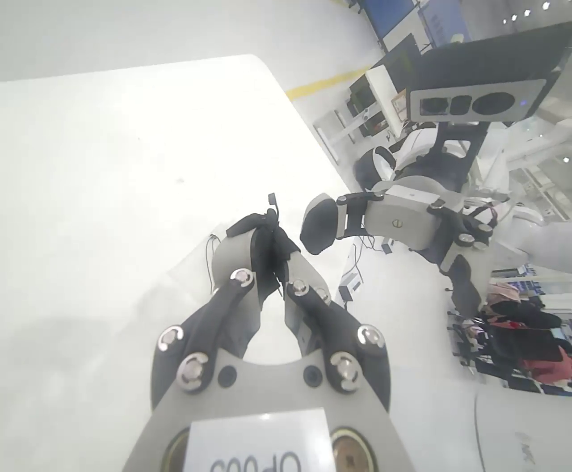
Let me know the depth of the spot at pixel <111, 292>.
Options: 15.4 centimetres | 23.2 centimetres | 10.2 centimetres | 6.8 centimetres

23.2 centimetres

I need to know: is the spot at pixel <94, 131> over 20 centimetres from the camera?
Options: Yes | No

Yes

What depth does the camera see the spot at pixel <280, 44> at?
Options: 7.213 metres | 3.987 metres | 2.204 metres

2.204 metres

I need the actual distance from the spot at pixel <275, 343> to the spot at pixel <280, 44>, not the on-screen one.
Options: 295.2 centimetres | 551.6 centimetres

295.2 centimetres

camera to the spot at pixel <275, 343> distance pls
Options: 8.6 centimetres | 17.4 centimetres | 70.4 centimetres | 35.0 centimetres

35.0 centimetres

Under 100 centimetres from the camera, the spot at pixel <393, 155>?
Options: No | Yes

No

